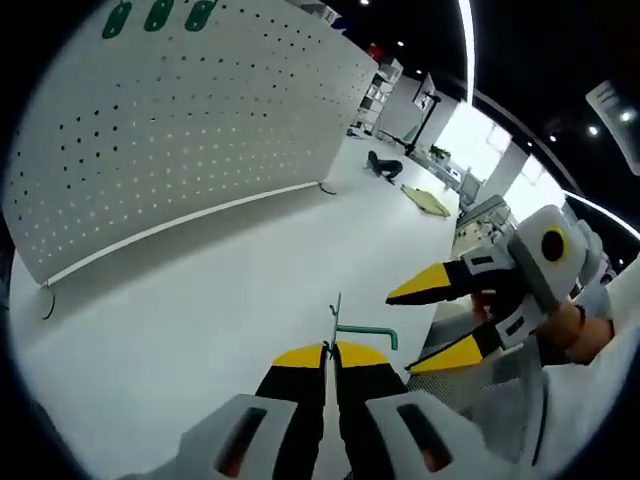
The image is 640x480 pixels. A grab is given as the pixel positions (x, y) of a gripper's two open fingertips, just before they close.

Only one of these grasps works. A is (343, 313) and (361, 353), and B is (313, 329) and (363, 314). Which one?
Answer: A

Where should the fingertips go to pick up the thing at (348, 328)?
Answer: [[353, 321], [360, 344]]

